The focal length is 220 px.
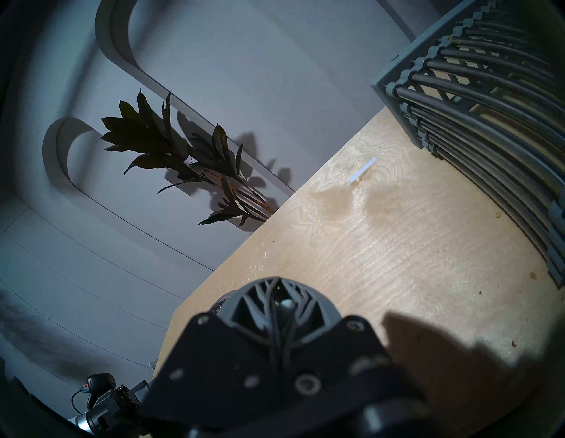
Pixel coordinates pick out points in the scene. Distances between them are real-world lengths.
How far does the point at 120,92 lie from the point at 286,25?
1.107 metres

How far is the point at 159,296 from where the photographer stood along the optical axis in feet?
7.147

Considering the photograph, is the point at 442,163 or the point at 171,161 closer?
the point at 442,163

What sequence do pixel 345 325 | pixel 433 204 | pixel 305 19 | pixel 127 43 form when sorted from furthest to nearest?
pixel 127 43 > pixel 305 19 > pixel 433 204 > pixel 345 325

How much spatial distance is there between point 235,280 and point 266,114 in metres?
1.401

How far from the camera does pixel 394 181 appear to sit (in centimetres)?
22.2

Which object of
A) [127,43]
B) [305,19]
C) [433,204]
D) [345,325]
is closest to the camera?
[345,325]

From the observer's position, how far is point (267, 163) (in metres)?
1.711

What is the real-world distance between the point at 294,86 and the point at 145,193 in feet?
4.974

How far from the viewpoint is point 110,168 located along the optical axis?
166.1 cm

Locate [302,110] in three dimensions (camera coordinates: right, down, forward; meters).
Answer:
(0.165, -0.777, 1.486)

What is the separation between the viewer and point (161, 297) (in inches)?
86.28

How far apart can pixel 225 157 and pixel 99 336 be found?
182.0cm

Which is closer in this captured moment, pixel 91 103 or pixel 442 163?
pixel 442 163

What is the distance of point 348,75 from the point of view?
3.904 feet

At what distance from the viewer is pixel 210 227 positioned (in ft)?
6.621

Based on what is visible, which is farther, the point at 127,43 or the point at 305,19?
the point at 127,43

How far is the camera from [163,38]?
3.887 feet

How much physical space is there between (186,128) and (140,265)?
4.940 feet

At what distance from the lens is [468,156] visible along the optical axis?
116 millimetres

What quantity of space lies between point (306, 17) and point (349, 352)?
4.928 feet

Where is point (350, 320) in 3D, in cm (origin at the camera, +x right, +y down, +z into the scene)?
(2.5, 3.6, 7.3)

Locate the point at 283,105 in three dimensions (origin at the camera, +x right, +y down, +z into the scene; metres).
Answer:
(0.026, -0.800, 1.470)
